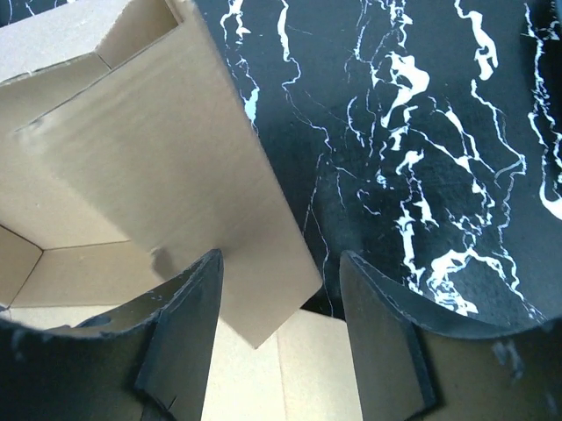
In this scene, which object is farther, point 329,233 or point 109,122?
point 329,233

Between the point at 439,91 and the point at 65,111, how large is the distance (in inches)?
9.31

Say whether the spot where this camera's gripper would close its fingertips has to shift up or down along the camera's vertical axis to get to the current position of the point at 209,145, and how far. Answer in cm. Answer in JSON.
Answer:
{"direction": "up", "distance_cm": 4.6}

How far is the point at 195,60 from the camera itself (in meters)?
0.12

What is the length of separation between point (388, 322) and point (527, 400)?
42 mm

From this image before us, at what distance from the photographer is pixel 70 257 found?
1.030 ft

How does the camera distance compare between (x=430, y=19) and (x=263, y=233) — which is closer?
(x=263, y=233)

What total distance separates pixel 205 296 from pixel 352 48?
0.767ft

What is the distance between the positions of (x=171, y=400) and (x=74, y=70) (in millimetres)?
111

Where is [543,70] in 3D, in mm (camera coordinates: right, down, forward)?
(174, -97, 229)

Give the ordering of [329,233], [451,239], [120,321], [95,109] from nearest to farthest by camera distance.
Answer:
[120,321] < [95,109] < [451,239] < [329,233]

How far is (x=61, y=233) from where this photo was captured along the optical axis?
0.30 m

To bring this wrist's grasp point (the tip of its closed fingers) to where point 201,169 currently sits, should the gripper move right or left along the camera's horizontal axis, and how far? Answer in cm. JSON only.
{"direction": "left", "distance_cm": 3.1}

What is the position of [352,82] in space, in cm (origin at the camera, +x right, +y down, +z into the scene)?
(5.3, -10.3, 26.6)

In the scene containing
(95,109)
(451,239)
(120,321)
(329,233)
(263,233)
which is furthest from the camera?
(329,233)

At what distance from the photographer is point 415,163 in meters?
0.25

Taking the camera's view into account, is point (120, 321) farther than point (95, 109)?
No

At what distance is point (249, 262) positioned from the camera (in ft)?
0.58

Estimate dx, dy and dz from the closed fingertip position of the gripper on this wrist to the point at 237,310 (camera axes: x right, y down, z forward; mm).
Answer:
(-24, 33, 37)

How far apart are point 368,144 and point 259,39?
133mm

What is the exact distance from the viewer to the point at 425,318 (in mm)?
77

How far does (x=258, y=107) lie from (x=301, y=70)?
4.6 centimetres

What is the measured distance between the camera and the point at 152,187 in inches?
5.09

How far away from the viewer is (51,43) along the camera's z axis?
13.0 centimetres

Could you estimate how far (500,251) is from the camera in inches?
8.92

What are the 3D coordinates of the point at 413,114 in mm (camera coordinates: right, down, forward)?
(94, -73, 251)

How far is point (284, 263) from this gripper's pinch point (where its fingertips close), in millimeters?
47
